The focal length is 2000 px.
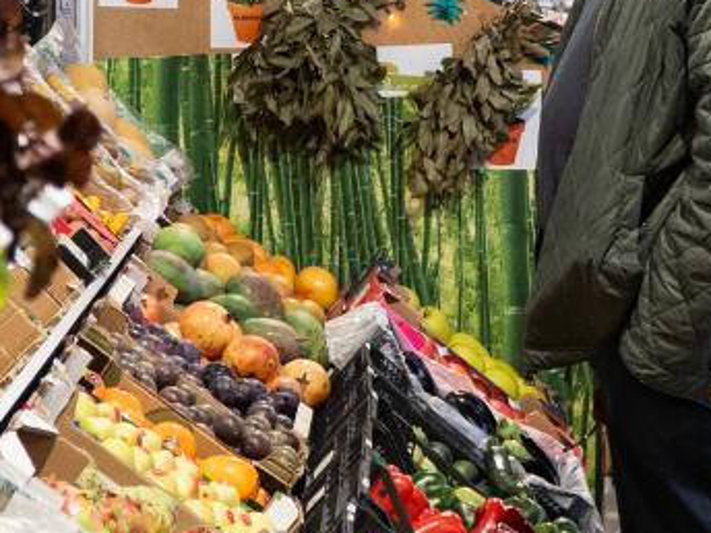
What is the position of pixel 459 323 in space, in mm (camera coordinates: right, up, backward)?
(317, -172, -6187)

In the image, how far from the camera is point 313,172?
6099mm

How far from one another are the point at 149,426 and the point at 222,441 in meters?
0.27

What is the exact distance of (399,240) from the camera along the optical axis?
6.12 meters

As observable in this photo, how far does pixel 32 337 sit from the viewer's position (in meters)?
3.63

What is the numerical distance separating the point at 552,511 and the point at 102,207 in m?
1.24

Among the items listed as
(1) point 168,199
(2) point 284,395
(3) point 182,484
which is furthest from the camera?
(1) point 168,199

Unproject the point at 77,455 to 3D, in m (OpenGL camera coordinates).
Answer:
(-0.47, -0.32, -3.39)

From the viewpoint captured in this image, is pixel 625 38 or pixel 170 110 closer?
pixel 625 38

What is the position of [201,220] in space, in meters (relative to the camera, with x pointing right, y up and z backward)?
(-0.44, 0.13, -5.74)

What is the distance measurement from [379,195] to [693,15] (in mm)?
2351

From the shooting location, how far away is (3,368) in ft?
11.4

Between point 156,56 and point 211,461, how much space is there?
2.35 metres

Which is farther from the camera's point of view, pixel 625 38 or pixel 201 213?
pixel 201 213

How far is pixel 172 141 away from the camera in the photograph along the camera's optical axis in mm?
6055

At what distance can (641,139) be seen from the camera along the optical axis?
3884mm

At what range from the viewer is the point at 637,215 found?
3905mm

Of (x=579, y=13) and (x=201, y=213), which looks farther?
(x=201, y=213)

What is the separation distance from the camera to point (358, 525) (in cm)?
361

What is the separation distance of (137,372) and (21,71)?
292cm

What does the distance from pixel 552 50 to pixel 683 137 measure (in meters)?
2.13

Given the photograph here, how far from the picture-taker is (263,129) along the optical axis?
19.8ft

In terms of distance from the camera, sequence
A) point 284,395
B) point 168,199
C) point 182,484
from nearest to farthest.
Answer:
point 182,484, point 284,395, point 168,199
